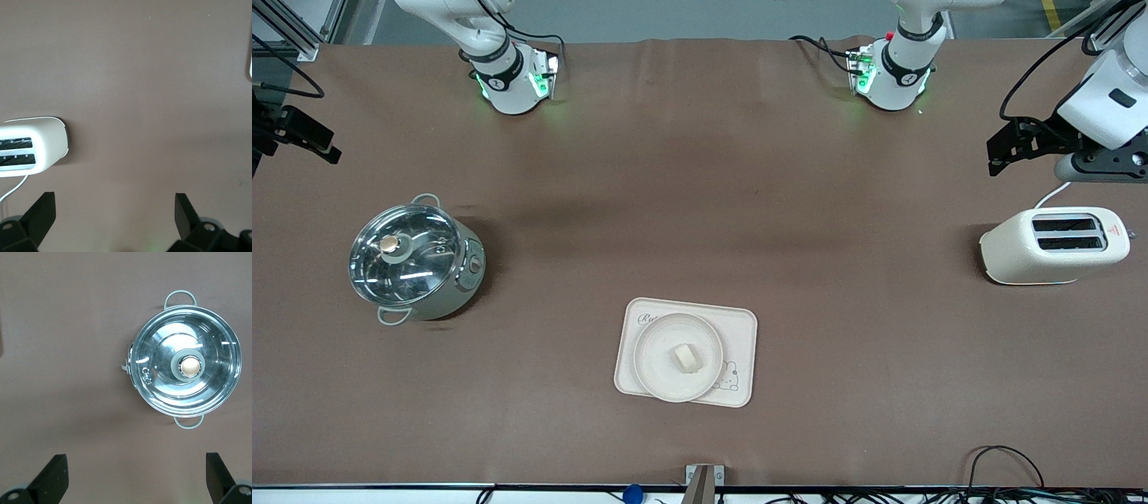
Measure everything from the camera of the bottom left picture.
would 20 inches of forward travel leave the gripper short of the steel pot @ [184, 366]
No.
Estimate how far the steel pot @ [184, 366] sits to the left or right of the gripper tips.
Right: 75 millimetres.
